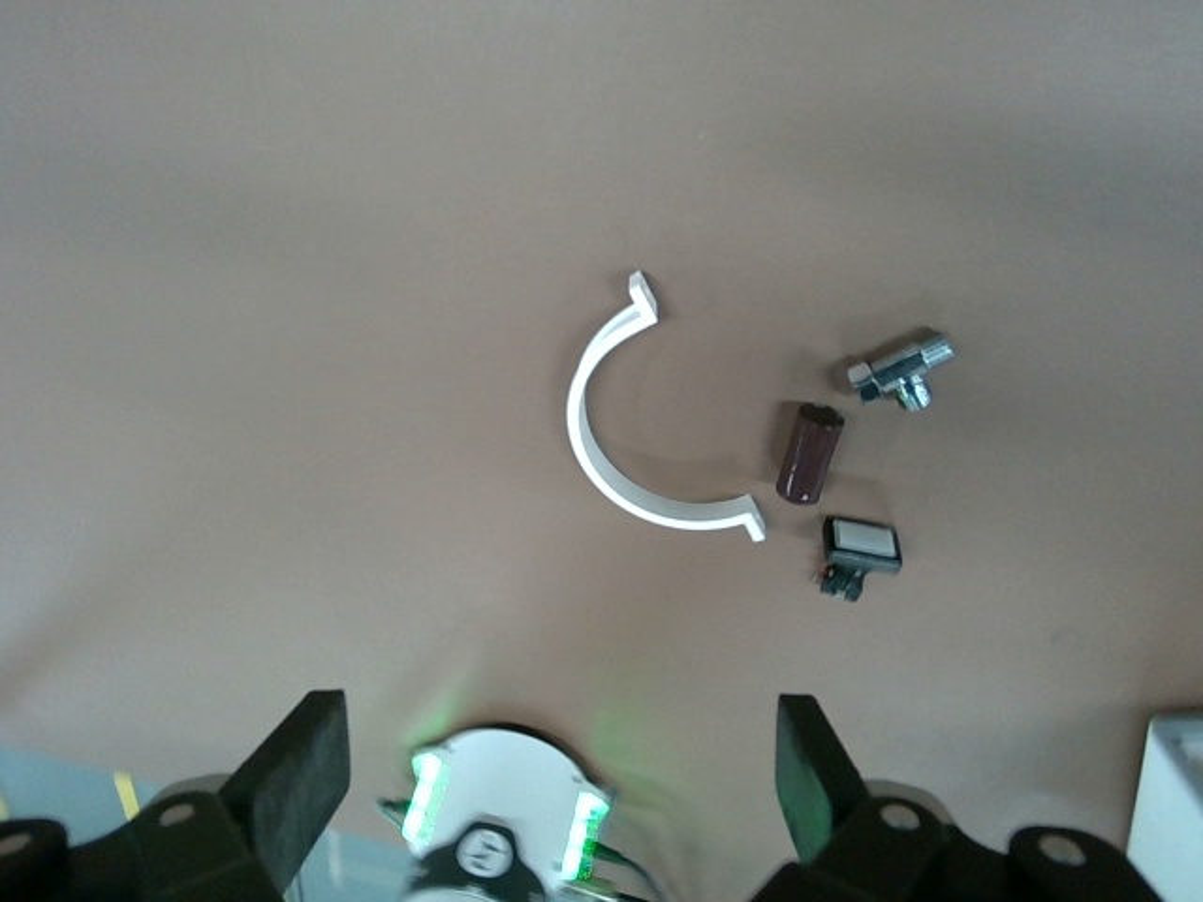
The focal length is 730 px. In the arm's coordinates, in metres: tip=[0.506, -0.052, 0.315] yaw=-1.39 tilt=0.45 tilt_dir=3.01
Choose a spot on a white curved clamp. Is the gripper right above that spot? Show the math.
White curved clamp: pixel (683, 515)
Spot straight below the gripper: (666, 300)
Offset right in the image ≈ 0.016 m
Offset up in the image ≈ -0.150 m
Image right, in the arm's axes = (cos(yaw), sin(yaw)) = (cos(-1.39), sin(-1.39)) = (0.180, -0.984)
Image up, in the arm's axes = (-sin(yaw), cos(yaw)) = (0.984, 0.180)
Move = offset right × image right + offset up × image up = 0.016 × (0.180, -0.984) + (-0.150) × (0.984, 0.180) = (-0.145, -0.043) m
Target = tip + move = (0.506, -0.052) + (-0.145, -0.043) = (0.361, -0.095) m
Length of the move = √((-0.145)² + (-0.043)²) = 0.151 m
Lined up (within 0.02 m)? 0.151 ≥ 0.02, so no
